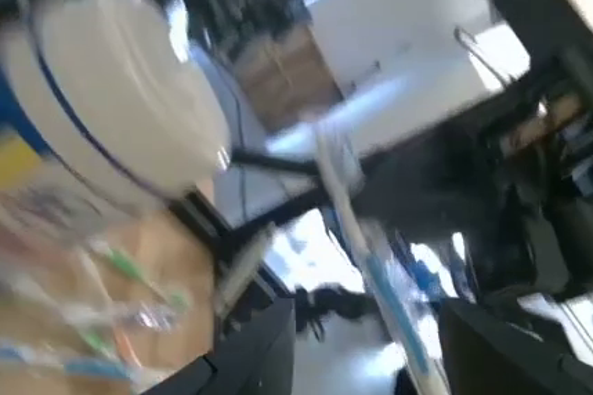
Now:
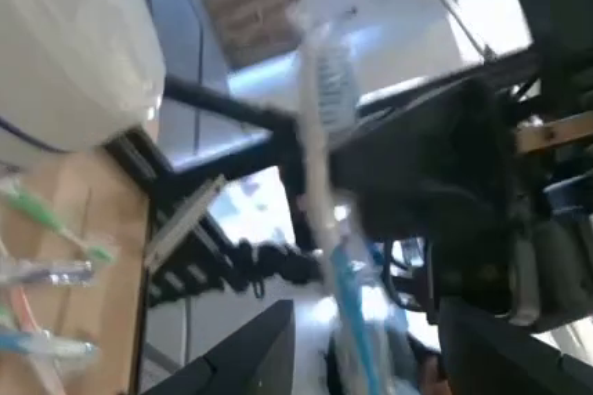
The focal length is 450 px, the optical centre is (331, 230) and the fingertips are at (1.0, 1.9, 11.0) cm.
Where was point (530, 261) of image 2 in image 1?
[550, 237]
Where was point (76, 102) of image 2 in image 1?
[175, 151]
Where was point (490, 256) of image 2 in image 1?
[512, 240]
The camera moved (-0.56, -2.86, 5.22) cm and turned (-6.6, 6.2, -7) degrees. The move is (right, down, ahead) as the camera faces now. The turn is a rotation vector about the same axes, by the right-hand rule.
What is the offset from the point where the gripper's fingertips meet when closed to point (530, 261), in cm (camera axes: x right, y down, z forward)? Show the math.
Same point in image 1: (550, 237)
Lens distortion: small
Corrected for the turn = (550, 237) rotated by (6.6, -6.2, 7) degrees = (494, 209)
Disparity in y = 209 - 261 = -52 px
Pixels from centre = 209 - 230 = -21 px
Depth = (focal length · move down - pixels from centre · move ahead) / disparity = (450 · (-2.86) - (-21) · 5.22) / (-52) = (-1287 - (-109.62)) / (-52) = -1177.38 / (-52) = 22.6 cm
Right of the camera = (x - centre x) · depth / focal length = (530 - 331) · 22.6 / 450 = 10.0 cm
Down from the camera = (y - centre y) · depth / focal length = (261 - 230) · 22.6 / 450 = 1.6 cm
From the fingertips = (right, down, depth) - fingertips = (10.0, 1.6, 22.6) - (1.0, 1.9, 11.0) = (9.0, -0.3, 11.6) cm
Would closing now pinch that exact spot? no
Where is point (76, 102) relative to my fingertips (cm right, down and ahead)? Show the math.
Same point in image 1: (175, 151)
Lens distortion: small
Corrected for the turn = (175, 151) rotated by (6.6, -6.2, 7) degrees = (127, 68)
Disparity in x = 127 - 76 = 51 px
Pixels from centre = 127 - 331 = -204 px
Depth = (focal length · move right - pixels from centre · move ahead) / disparity = (450 · (-0.56) - (-204) · 5.22) / 51 = (-252 - (-1064.88)) / 51 = 812.88 / 51 = 15.9 cm
Right of the camera ≈ -9.2 cm
Down from the camera ≈ -4.6 cm
From the fingertips = (right, down, depth) - fingertips = (-9.2, -4.6, 15.9) - (1.0, 1.9, 11.0) = (-10.2, -6.5, 4.9) cm
Would closing now pinch that exact spot? no
